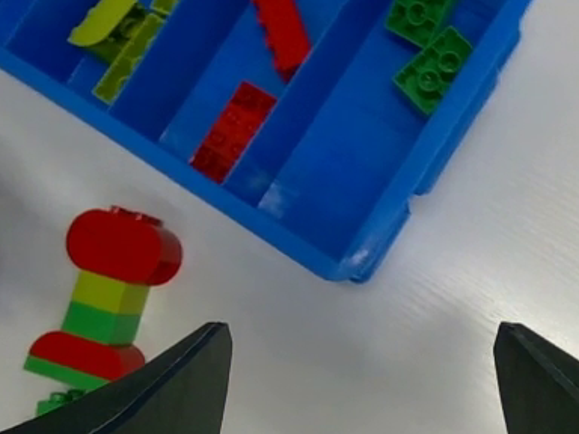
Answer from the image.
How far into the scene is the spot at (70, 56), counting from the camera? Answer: 418 mm
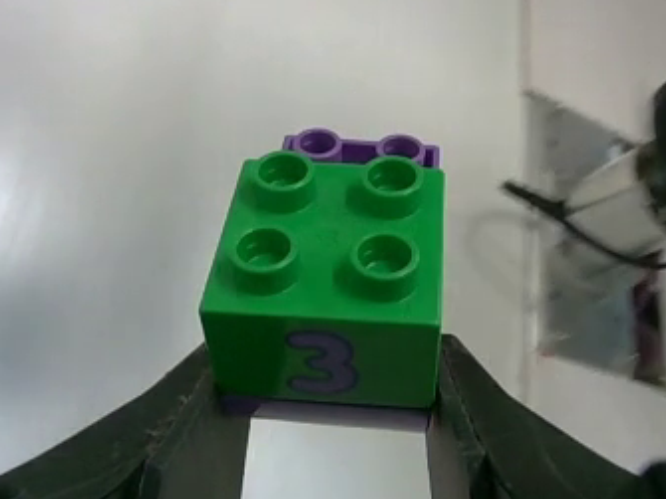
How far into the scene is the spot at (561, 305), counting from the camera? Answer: 512 mm
